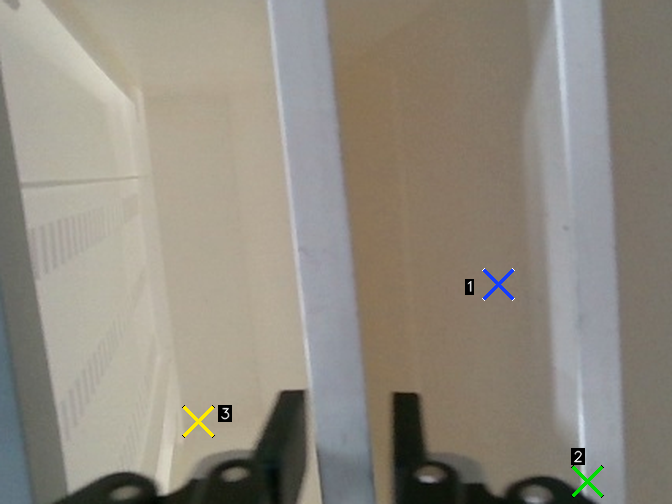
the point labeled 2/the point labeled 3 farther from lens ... point labeled 3
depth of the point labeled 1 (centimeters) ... 18.6
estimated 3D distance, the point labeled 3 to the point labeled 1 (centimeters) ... 36.2
